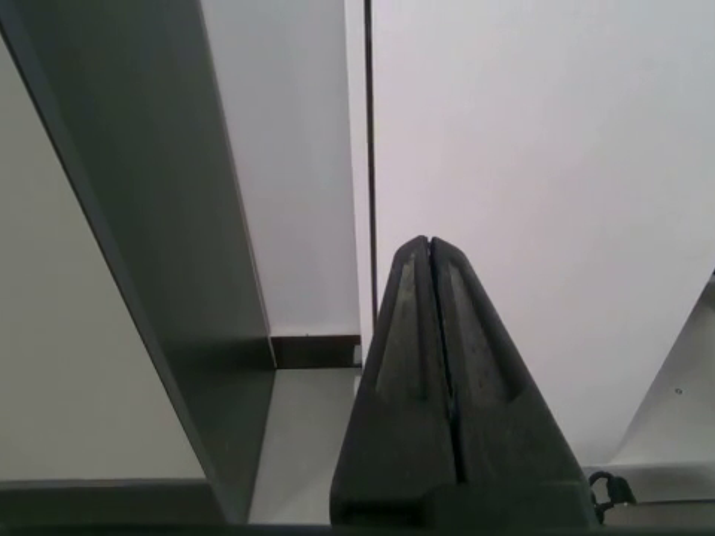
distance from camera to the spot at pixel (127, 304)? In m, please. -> Roughly 0.415 m.
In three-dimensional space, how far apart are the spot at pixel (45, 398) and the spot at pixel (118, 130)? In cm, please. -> Best guess: 28.5 cm.
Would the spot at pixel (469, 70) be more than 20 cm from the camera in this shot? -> Yes.
